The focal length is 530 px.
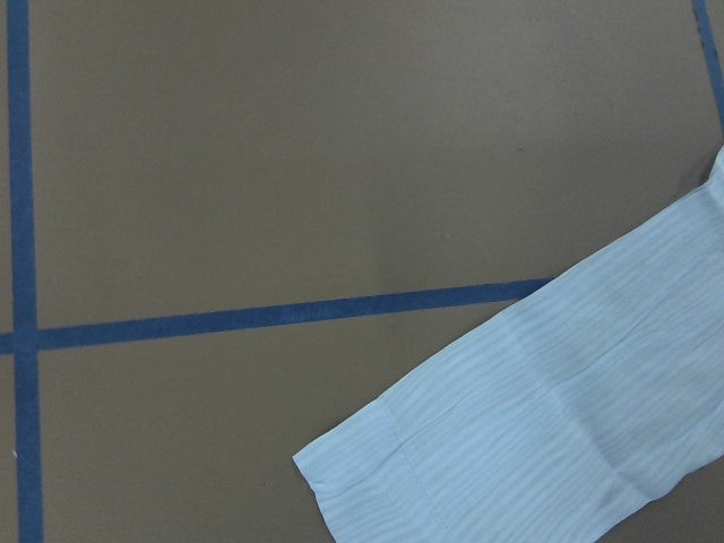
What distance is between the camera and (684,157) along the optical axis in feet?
1.037

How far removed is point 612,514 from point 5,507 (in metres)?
0.289

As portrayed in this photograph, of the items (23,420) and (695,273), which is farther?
(695,273)

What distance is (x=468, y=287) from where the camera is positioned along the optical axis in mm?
280

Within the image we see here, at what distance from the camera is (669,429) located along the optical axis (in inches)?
11.15

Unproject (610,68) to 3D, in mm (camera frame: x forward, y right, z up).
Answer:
(317, 149, 125)

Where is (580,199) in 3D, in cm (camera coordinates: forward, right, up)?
(29.9, 12.4, 4.3)

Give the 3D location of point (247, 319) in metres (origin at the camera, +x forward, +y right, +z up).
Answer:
(0.258, -0.056, -0.022)

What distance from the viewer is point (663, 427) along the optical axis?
28.3 centimetres

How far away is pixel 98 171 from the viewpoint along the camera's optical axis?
25.7 centimetres

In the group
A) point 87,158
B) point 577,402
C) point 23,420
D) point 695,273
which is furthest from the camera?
point 695,273

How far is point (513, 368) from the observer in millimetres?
273

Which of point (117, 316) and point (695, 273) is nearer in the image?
point (117, 316)

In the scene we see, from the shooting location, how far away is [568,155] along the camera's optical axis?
30.2 cm

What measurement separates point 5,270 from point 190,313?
8.6 centimetres

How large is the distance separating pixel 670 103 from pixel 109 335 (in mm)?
342

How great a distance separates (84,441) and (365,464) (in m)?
0.129

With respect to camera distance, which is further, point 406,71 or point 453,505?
point 406,71

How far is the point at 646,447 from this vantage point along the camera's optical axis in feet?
0.918

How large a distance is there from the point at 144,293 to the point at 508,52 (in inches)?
9.48

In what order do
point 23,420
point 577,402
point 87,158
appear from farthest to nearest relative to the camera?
point 577,402 → point 87,158 → point 23,420

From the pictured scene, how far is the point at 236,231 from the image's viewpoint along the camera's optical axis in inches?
10.37
